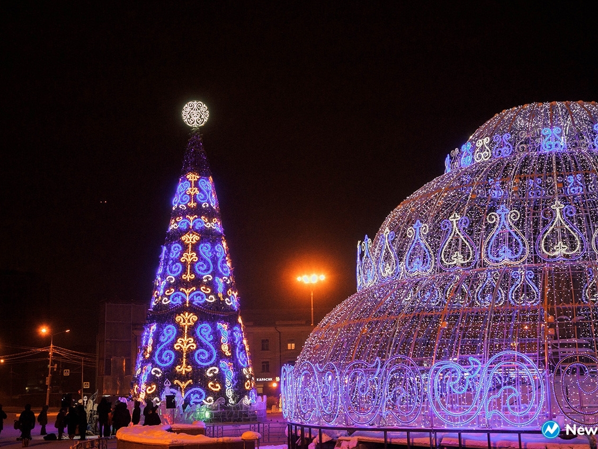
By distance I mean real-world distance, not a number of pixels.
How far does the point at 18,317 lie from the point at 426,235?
46.8 m

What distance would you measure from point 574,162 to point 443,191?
7.30 ft

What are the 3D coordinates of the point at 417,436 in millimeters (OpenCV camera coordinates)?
(1815, 3256, 10862)

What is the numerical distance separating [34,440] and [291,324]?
108 ft

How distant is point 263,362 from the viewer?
51346 mm

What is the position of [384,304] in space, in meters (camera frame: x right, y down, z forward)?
(1.48, 1.38, 12.18)

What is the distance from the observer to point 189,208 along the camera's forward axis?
2052 centimetres

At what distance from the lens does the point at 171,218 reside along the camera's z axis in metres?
20.7

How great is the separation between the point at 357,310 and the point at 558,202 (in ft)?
12.9

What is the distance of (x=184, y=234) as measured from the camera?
20180mm

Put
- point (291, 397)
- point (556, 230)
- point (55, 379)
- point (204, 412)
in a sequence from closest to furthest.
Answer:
point (556, 230), point (291, 397), point (204, 412), point (55, 379)

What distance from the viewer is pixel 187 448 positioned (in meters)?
10.2

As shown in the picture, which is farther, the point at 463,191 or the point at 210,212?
the point at 210,212

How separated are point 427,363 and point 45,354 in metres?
44.9

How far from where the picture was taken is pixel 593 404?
35.9ft

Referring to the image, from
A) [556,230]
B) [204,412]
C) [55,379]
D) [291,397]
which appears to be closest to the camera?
[556,230]

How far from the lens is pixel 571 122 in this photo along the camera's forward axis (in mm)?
12461

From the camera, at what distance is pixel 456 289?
36.4 feet

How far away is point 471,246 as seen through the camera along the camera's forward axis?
11.5m

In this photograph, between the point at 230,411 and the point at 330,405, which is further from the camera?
the point at 230,411

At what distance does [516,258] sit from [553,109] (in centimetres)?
333

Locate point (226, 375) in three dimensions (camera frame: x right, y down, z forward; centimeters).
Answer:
(-197, 409, 1927)
